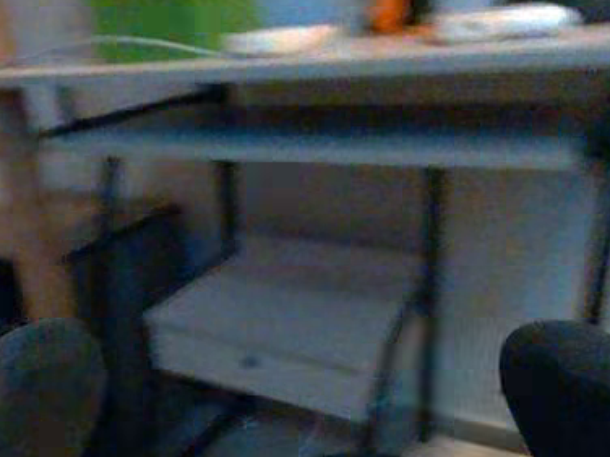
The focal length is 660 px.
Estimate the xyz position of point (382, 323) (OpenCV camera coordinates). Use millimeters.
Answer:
(104, 131, 894)

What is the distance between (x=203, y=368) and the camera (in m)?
0.927

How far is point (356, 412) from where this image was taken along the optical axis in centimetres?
85.1

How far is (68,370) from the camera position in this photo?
8.5 centimetres

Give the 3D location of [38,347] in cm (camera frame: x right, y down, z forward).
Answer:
(-3.5, 1.5, 8.1)

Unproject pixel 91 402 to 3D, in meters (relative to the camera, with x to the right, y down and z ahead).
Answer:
(-0.032, 0.026, 0.093)

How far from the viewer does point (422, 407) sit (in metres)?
1.061

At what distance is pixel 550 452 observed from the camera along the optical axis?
0.089 meters

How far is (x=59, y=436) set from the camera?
0.079 m

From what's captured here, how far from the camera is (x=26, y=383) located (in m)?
0.073

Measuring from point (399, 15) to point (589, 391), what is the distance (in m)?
0.781

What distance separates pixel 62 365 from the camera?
8.2 centimetres

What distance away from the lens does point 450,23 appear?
613mm
